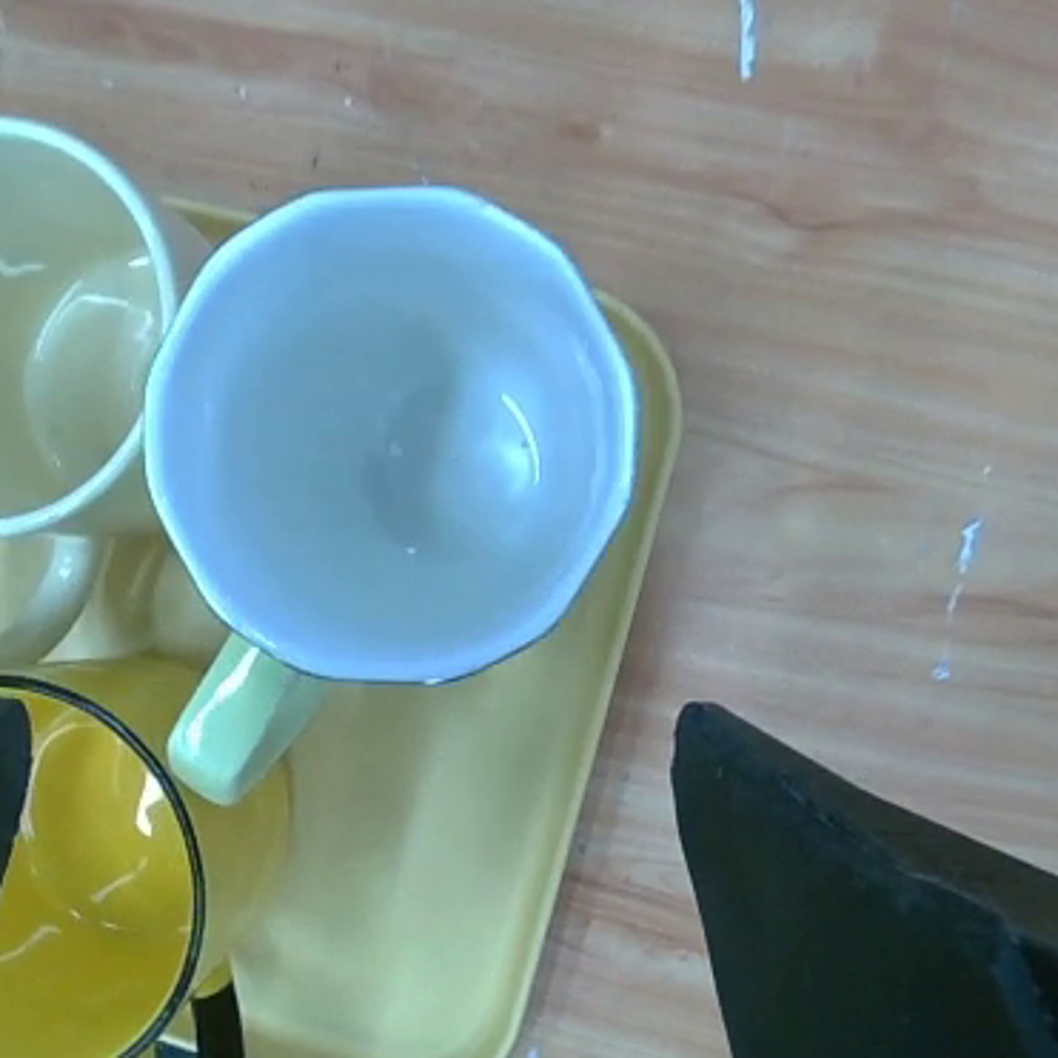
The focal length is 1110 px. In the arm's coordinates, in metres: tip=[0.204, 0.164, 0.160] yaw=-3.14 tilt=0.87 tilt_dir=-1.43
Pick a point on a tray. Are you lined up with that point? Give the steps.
Tray: at (386, 979)
Spot straight below the gripper: (386, 705)
Offset right in the picture: about -0.018 m
Offset up in the picture: about -0.088 m
Picture right, in the arm's axes = (cos(yaw), sin(yaw)) = (cos(-3.14), sin(-3.14)) = (-1.000, -0.002)
Picture up, in the arm's axes = (-sin(yaw), cos(yaw)) = (0.002, -1.000)
Move = offset right * picture right + offset up * picture up = -0.018 * (-1.000, -0.002) + (-0.088) * (0.002, -1.000) = (0.018, 0.088) m
Goal = tip + move = (0.204, 0.164) + (0.018, 0.088) = (0.222, 0.252) m
Length of the move = sqrt(0.018^2 + 0.088^2) = 0.090 m
Lined up (within 0.02 m)? 0.090 >= 0.02, so no
